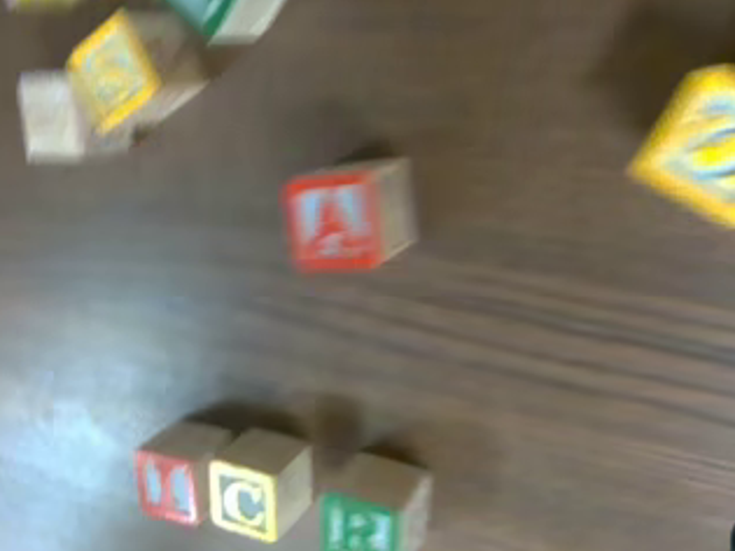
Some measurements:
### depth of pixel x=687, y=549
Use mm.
257 mm

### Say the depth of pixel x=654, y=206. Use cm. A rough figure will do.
23 cm

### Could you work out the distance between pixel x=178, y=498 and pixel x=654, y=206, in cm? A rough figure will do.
21 cm

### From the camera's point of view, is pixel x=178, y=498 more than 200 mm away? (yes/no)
yes

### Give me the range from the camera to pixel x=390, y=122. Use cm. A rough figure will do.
26 cm

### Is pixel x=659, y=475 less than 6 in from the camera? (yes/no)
no

